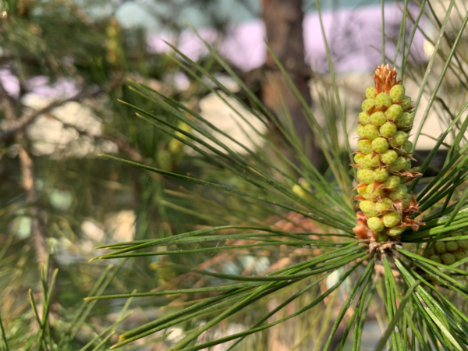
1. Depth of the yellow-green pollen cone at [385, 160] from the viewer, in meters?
Close to 0.153 m.
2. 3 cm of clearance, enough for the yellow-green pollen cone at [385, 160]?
yes
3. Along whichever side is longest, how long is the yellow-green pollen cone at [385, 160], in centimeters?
It's about 5.4 cm long.
